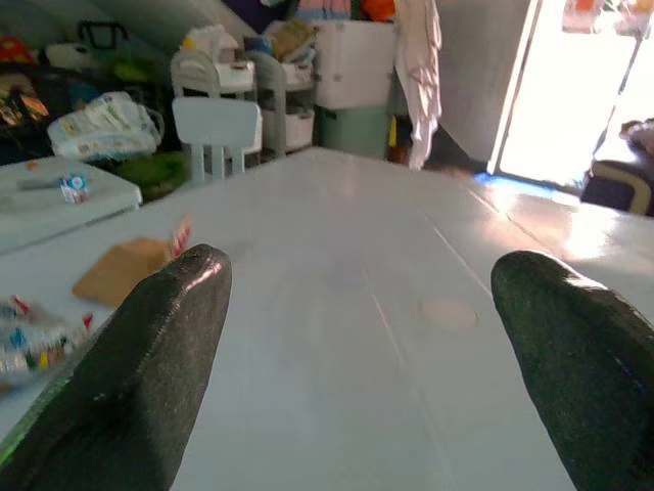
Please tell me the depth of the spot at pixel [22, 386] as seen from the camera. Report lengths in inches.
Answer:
10.2
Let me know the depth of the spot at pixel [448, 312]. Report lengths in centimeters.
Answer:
35.8
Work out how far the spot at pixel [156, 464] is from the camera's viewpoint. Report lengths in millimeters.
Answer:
64
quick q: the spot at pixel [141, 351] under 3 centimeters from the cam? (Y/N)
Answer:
N
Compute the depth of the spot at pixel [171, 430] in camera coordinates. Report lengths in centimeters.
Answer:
6.8
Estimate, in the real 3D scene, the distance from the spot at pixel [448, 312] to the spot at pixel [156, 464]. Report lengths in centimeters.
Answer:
32.3
